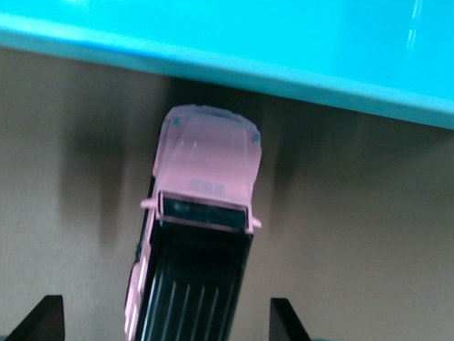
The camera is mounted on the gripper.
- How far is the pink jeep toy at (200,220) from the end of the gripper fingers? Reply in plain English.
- The Euclidean distance from the gripper fingertips to the pink jeep toy at (200,220) is 0.048 m.
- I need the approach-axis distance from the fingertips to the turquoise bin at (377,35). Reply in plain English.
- The gripper's remaining advance to be level with the turquoise bin at (377,35) is 0.054 m.
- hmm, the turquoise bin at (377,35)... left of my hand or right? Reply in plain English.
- In this image, the turquoise bin at (377,35) sits on the gripper's right.
